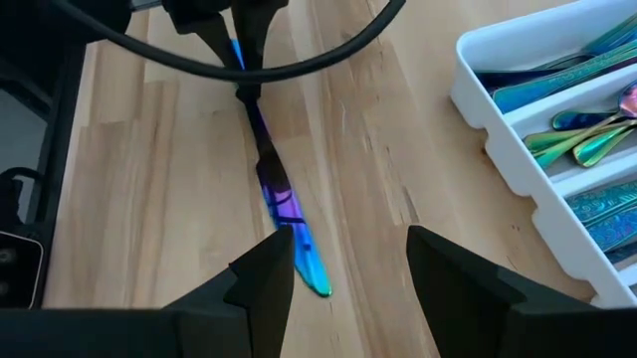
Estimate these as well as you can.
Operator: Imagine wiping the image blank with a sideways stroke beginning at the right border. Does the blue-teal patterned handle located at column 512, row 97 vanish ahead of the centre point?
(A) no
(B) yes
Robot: (B) yes
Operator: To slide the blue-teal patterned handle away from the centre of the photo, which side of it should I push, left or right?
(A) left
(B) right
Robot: (A) left
